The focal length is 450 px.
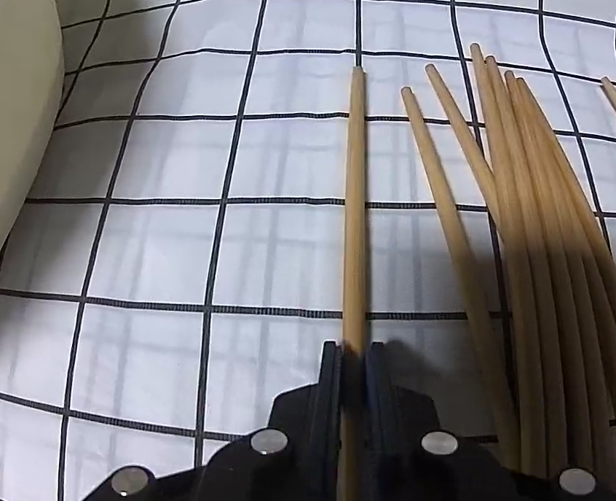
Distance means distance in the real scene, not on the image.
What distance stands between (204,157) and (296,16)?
0.089 meters

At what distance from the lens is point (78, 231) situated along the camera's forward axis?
0.508 ft

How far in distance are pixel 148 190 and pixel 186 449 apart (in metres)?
0.093

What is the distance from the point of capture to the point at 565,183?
149 millimetres

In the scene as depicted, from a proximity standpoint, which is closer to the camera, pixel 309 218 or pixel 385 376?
pixel 385 376

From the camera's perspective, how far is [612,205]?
0.483 ft

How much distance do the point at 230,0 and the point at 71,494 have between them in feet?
0.735

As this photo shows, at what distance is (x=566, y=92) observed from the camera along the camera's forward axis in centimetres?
17.2

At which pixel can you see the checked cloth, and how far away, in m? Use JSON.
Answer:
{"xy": [237, 162], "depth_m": 0.163}

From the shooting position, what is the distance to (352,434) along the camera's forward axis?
4.78 inches

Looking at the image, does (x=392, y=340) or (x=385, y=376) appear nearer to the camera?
(x=385, y=376)

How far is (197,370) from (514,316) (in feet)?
0.331

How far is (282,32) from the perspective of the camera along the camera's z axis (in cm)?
19.3

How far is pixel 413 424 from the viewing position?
83 mm

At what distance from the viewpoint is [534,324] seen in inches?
4.95

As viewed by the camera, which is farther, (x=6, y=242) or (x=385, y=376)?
(x=6, y=242)

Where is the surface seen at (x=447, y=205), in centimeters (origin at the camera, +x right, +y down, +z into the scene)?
(4.8, -1.6, 14.8)

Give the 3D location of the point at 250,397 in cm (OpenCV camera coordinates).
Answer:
(-1.8, 4.4, 12.8)
